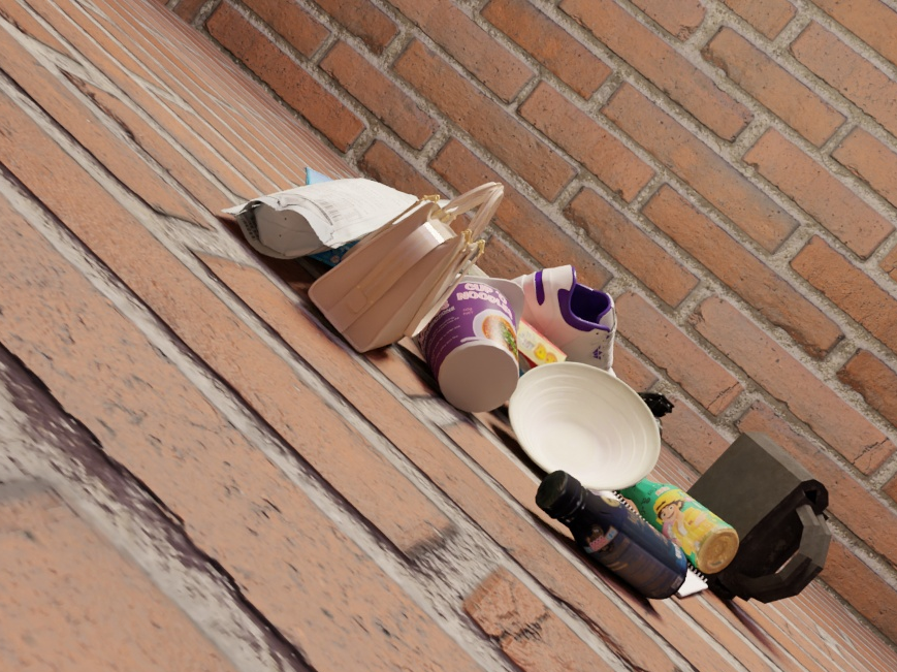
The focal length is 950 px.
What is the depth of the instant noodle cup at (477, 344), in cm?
101.0
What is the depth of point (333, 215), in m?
0.971
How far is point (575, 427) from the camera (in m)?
1.036
